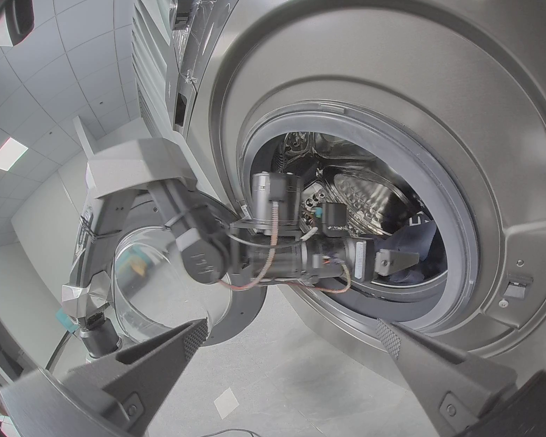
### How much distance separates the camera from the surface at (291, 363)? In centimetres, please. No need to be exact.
52

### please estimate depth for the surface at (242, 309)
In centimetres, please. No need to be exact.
42

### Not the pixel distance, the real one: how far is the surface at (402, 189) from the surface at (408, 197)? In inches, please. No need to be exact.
1

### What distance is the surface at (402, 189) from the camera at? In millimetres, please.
357

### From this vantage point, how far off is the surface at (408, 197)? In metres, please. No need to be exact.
0.35

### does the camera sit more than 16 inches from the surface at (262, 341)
Yes

